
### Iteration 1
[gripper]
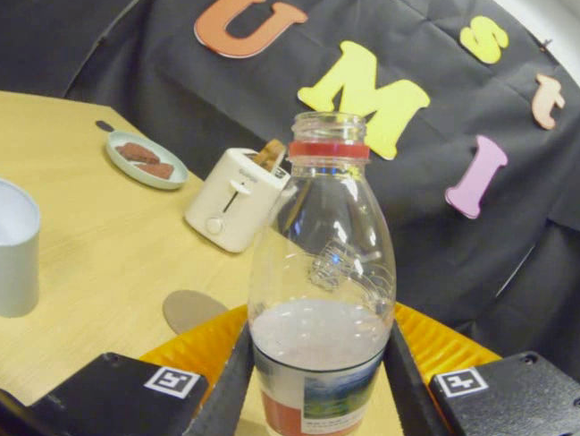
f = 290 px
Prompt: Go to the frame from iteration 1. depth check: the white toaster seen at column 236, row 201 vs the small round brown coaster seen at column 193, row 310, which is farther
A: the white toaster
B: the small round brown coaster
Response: A

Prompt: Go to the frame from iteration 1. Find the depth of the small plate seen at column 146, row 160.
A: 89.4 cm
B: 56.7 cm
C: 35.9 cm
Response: B


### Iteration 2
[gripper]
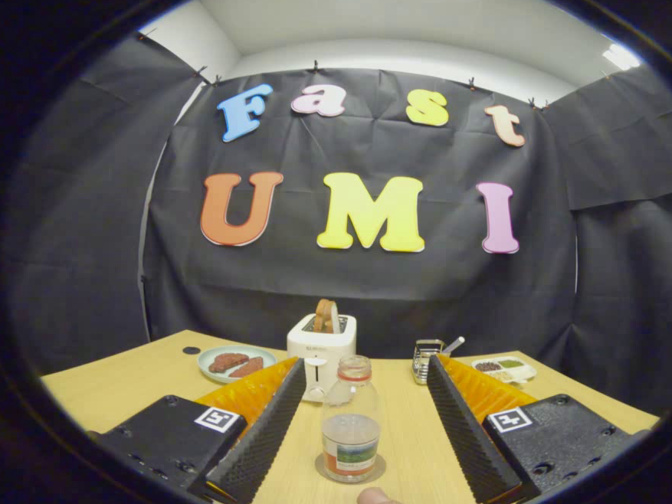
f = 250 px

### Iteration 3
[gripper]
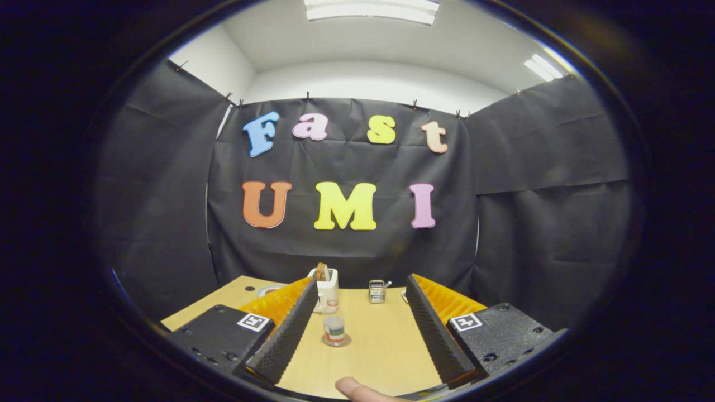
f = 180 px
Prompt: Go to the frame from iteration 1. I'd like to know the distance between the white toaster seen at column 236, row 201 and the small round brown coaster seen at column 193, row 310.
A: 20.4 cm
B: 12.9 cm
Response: A

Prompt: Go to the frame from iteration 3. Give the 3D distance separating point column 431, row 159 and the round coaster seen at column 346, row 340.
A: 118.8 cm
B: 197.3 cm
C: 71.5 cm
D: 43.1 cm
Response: A

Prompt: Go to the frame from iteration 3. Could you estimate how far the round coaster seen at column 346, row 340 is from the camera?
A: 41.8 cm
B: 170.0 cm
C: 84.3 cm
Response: A

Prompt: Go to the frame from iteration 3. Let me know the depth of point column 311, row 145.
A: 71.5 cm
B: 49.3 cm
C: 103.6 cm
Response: C

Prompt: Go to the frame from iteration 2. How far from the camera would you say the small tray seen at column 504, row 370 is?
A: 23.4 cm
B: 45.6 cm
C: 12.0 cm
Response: B

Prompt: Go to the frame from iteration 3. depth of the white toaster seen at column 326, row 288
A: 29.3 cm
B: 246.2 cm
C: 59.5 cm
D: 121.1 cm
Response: C

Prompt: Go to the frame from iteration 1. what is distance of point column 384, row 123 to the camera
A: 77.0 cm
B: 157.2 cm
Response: A

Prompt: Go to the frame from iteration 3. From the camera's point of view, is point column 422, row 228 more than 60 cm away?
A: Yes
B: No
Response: A

